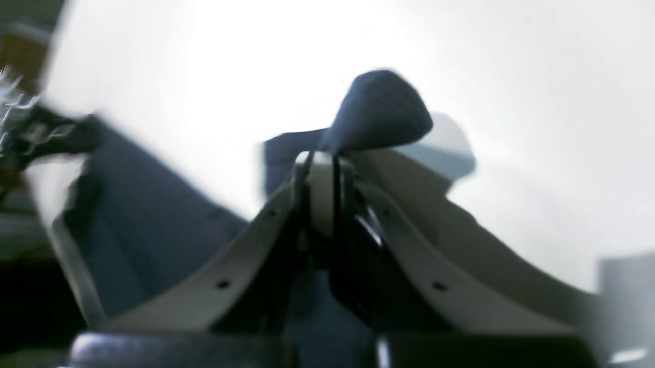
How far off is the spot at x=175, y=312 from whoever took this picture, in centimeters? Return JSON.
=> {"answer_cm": 5.0}
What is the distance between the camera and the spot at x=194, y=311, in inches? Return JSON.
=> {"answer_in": 2.0}
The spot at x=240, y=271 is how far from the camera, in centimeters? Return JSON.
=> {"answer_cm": 6.2}
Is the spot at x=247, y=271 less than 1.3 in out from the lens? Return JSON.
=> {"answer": false}
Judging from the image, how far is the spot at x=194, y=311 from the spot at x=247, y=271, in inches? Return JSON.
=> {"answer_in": 0.5}
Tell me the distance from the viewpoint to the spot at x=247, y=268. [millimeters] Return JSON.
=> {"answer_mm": 63}
